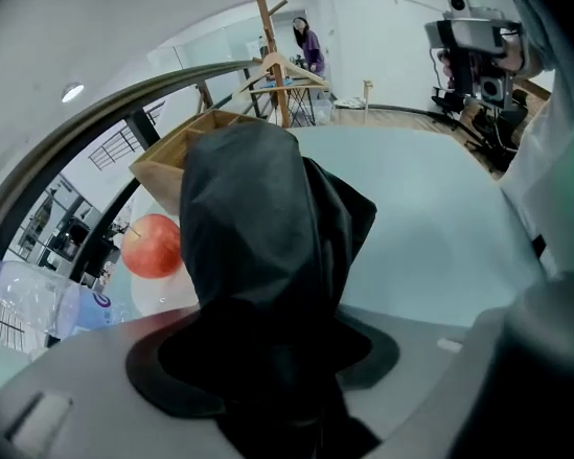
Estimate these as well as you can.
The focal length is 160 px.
If you measured from the camera, would point (398, 257) or point (384, 123) be closer? Answer in a sentence.
Comparing how far point (398, 257) and point (384, 123) are from the camera, the nearer is point (398, 257).

If you measured from the camera, would point (302, 121) or point (363, 184) be closer? Answer in a sentence.
Comparing how far point (302, 121) and point (363, 184) are from the camera, the nearer is point (363, 184).

If you measured from the camera, would point (182, 91) or point (379, 237) be closer? Answer in a sentence.
Comparing how far point (182, 91) and point (379, 237) are from the camera, the nearer is point (379, 237).

How far into the scene is point (169, 115), counting from the camera? A rough figure will do. Answer in a sentence.
By my estimate, point (169, 115) is 2.1 meters from the camera.

